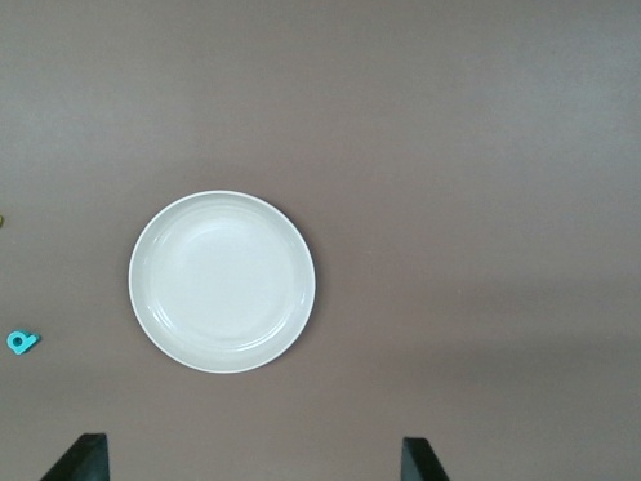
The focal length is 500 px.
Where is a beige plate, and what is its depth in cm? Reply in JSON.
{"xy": [223, 280], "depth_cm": 55.1}
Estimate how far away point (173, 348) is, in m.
0.552
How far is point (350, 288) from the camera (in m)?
0.554
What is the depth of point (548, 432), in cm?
57.5
